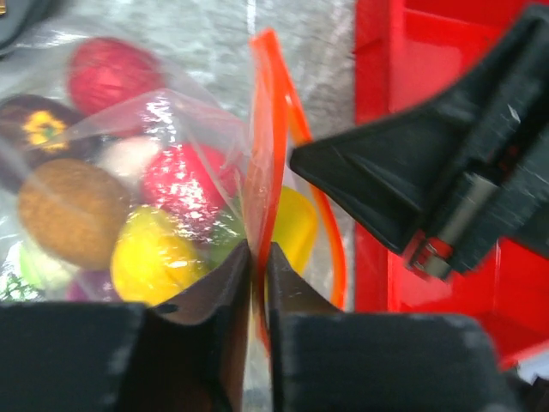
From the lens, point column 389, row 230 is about 6.1 in away.
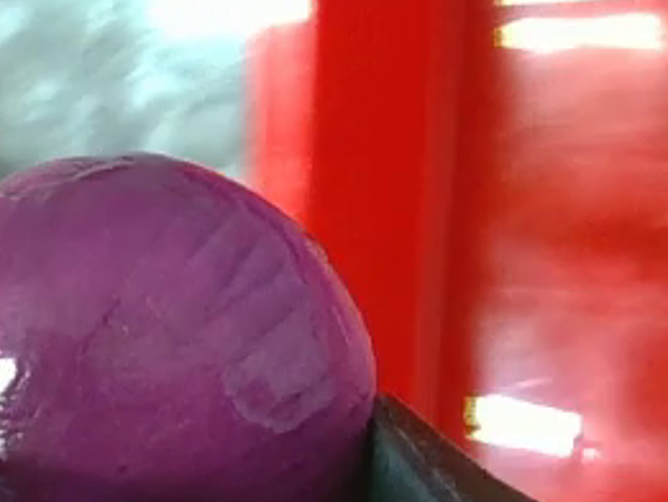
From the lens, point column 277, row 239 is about 5.0 in away.
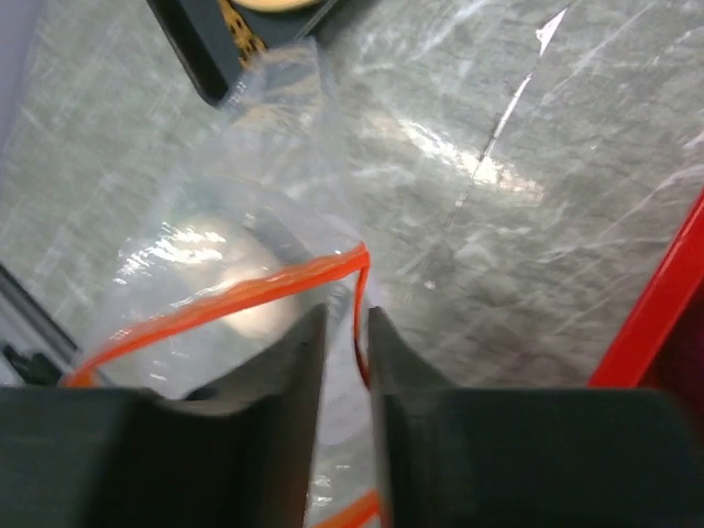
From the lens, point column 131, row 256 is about 15.7 in away.
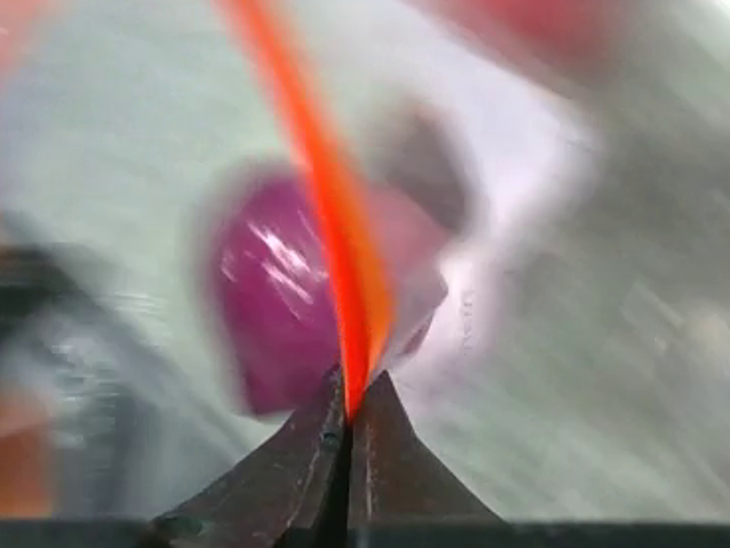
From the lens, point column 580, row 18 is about 11.7 in away.
